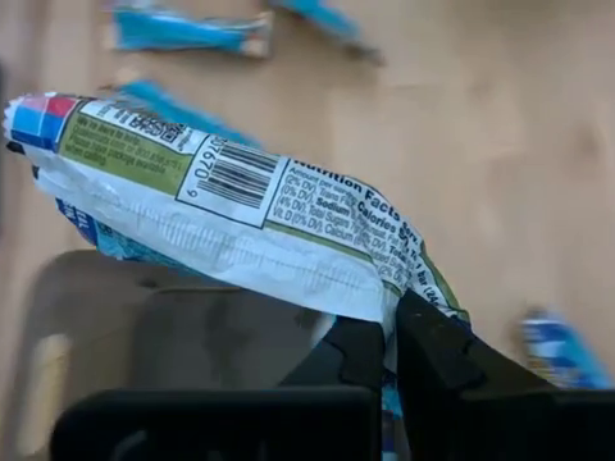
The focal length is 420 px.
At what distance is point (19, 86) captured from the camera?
34.9 centimetres

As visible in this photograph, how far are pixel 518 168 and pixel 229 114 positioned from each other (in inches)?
8.23

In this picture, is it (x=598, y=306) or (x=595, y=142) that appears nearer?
(x=598, y=306)

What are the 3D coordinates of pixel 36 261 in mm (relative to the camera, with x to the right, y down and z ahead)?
(-189, 22, 306)

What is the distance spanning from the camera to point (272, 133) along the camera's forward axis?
0.304 meters

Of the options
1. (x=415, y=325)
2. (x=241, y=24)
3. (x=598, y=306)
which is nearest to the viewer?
(x=415, y=325)

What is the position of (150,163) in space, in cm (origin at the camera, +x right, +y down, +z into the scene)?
(-3.0, -1.3, 8.3)

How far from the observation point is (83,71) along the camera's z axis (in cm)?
34.3

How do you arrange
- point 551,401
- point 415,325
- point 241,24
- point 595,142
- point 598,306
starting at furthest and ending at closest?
point 241,24, point 595,142, point 598,306, point 415,325, point 551,401

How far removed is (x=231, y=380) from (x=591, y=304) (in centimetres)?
22.9

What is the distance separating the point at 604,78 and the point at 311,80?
8.26 inches

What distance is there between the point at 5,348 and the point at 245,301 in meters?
0.165

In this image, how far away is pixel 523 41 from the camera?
29.3 centimetres

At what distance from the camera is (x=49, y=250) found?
0.306 m

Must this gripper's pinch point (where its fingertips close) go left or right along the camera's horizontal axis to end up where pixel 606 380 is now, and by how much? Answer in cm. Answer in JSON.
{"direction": "right", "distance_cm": 14.6}

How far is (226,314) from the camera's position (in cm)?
27.5

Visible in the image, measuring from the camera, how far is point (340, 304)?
0.084 m

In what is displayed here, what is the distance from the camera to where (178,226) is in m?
0.082

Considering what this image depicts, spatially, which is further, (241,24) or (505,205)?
(241,24)

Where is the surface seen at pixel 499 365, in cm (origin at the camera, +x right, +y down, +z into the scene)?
(3.0, 2.1, 6.2)

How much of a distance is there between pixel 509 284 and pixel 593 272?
54mm

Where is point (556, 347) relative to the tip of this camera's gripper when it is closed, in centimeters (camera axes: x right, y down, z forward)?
(12.4, 4.9, 11.8)

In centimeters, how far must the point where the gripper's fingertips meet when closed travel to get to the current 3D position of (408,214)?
17.5

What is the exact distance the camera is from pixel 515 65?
0.947ft

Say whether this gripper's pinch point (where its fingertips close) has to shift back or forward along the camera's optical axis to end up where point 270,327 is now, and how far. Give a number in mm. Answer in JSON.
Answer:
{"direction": "forward", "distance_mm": 161}

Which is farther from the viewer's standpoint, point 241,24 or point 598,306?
point 241,24

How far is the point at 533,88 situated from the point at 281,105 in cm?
18.2
